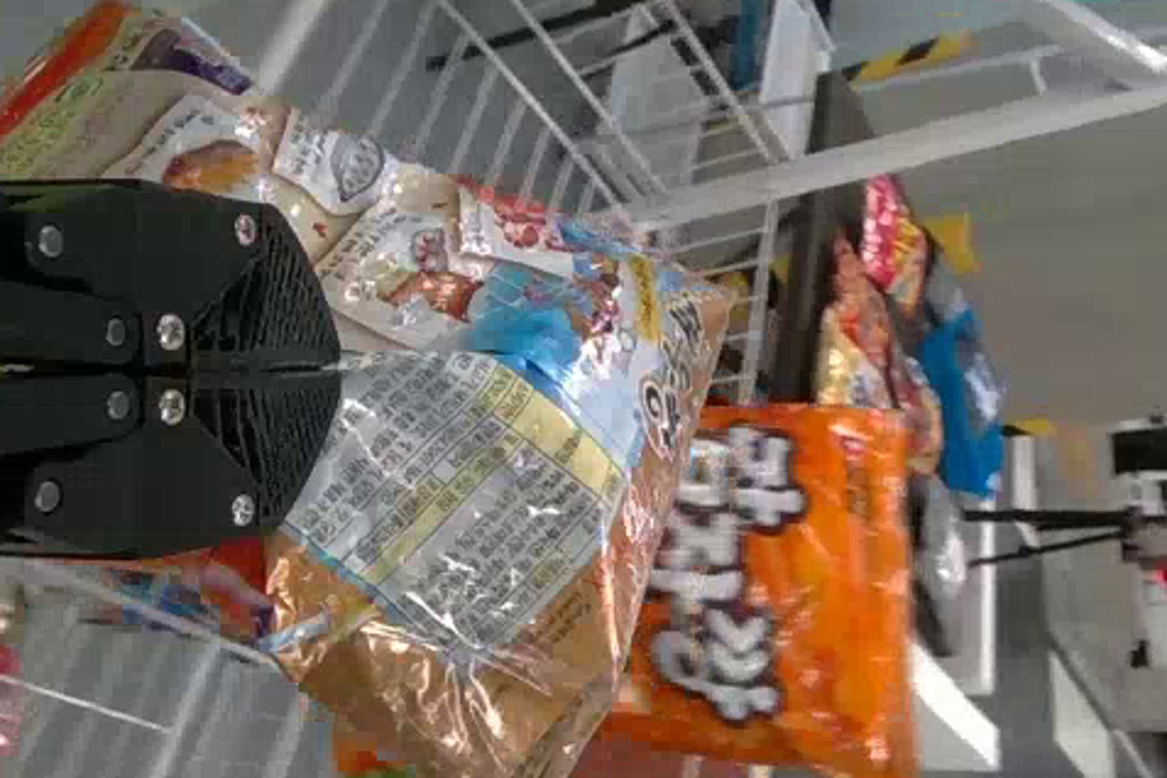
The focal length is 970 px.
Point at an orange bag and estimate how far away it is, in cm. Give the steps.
Position in the image: (766, 661)
Edges: (757, 762), (823, 406)
Size in the image = sqrt((823 - 757)**2 + (762 - 406)**2) = 362 px
Real size ~ 15.0 cm
Distance = focal length * real size / size in the image = 970 * 15.0 / 362 = 40.2 cm
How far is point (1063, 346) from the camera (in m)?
2.23
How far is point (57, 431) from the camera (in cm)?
10.6
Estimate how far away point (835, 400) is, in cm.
122.6
